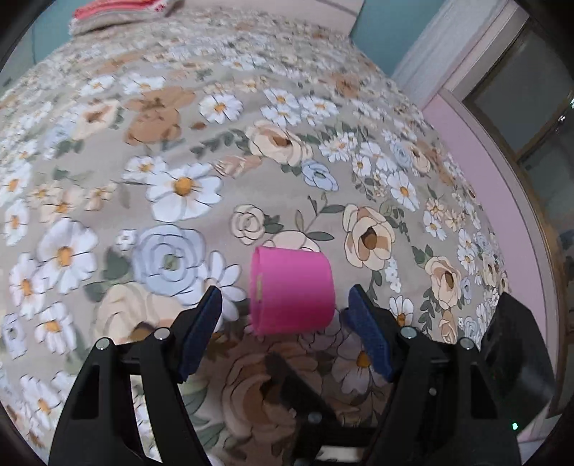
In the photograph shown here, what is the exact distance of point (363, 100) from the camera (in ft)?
1.532

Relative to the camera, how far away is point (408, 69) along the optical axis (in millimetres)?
1128

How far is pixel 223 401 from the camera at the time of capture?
0.421ft

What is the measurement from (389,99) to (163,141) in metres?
0.689

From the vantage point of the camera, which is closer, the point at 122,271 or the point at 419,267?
the point at 122,271

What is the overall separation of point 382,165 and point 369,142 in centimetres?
5.5

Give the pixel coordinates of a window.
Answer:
(531, 100)

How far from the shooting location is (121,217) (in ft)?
0.528

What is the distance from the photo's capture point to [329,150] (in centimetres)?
29.4

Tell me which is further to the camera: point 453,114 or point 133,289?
point 453,114

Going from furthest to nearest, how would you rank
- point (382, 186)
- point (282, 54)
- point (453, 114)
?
1. point (453, 114)
2. point (282, 54)
3. point (382, 186)

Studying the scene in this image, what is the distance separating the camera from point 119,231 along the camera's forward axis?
0.509 ft

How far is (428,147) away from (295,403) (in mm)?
637

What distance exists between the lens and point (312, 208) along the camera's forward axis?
232 millimetres

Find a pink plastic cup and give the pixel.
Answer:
(292, 290)

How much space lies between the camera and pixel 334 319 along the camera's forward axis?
18.8cm

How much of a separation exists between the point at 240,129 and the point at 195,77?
186 millimetres

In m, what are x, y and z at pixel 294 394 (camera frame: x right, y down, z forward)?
(0.008, 0.132, 0.149)

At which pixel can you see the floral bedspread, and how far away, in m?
(179, 143), 0.219 m

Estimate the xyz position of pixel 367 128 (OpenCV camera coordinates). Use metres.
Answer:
(0.164, -0.213, 0.379)
